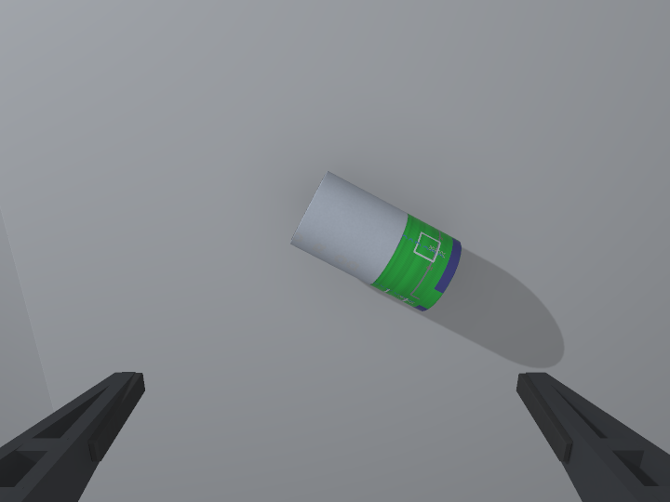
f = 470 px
- I want to know how far the battery near (378, 243) is from the camera. (in mm) Roughly is fine. Say it as you would aloud.
- One hundred seventy-four millimetres.
- In this picture, how far from the camera is point (361, 410) (mm)? Roughly is fine. Say it as you would aloud.
- Two hundred thirty-nine millimetres.
- Can you tell how far point (342, 234) is from the camera (mm)? Roughly is fine. Say it as you would aloud.
- One hundred seventy-three millimetres.
